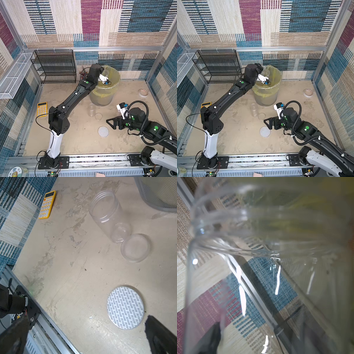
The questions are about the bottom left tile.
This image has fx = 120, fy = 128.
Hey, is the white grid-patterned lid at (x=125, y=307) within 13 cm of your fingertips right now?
no

